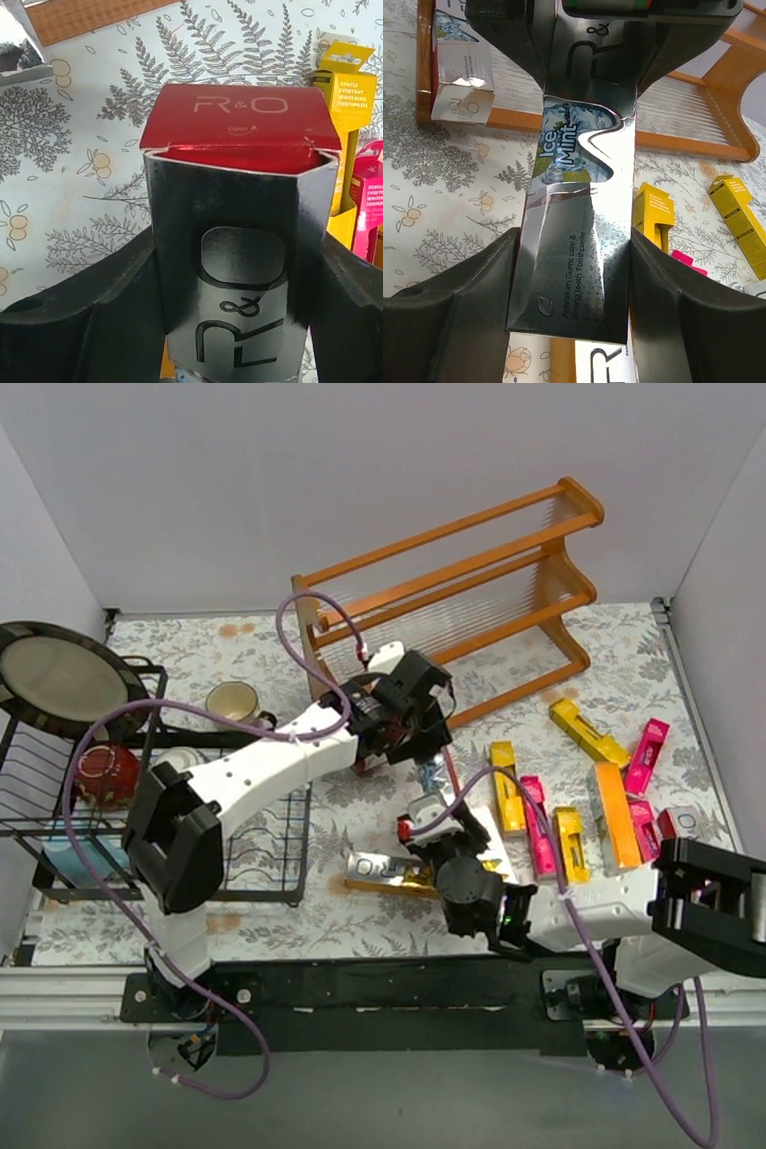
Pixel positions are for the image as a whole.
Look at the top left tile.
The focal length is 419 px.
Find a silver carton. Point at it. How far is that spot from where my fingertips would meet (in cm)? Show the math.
Where the fingertips would meet: pixel (236, 230), depth ≈ 14.9 cm
Silver carton: pixel (228, 314), depth ≈ 11.8 cm
Forward = object depth − fingertip depth = 11.8 − 14.9 = -3.1 cm
Right of the fingertips ≈ -0.2 cm
Down from the fingertips ≈ 2.0 cm
Total distance = √(forward² + right² + down²) = √((-3.1)² + (-0.2)² + 2.0²) = 3.7 cm
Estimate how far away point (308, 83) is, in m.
0.309
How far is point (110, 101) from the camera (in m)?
0.256
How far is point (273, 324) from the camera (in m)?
0.120
